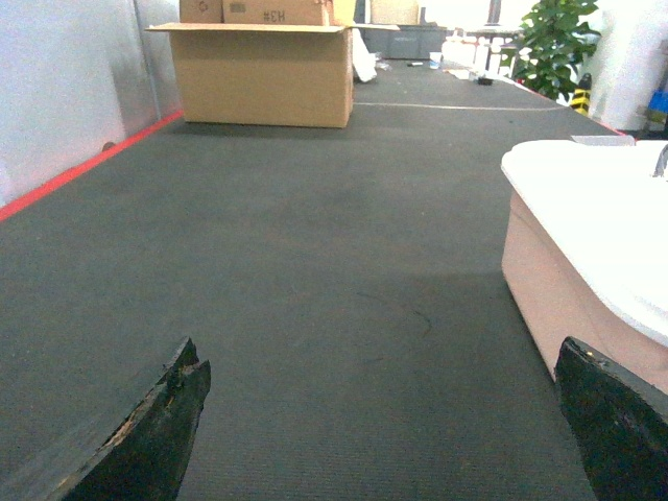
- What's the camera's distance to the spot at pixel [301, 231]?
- 62.8 cm, roughly.
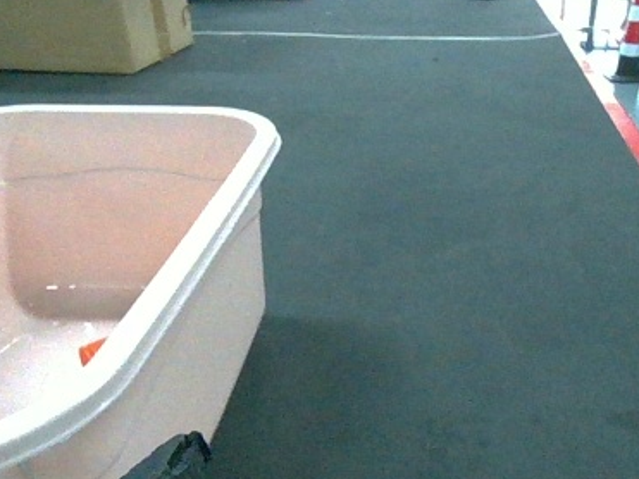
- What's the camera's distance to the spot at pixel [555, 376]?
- 44.2 cm, roughly.
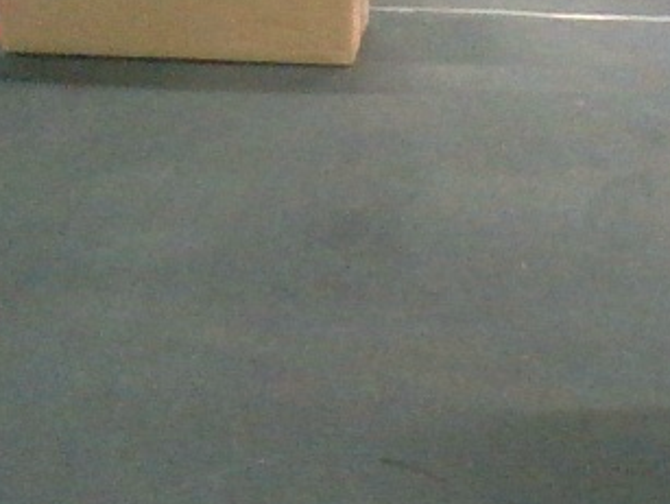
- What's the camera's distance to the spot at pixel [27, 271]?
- 64.4 cm, roughly.
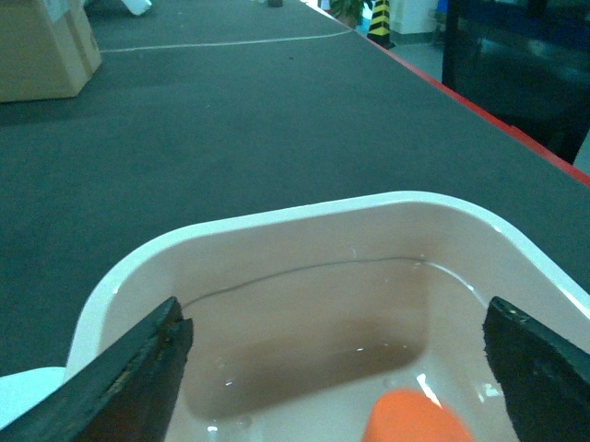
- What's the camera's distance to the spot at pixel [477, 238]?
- 22.7 cm, roughly.
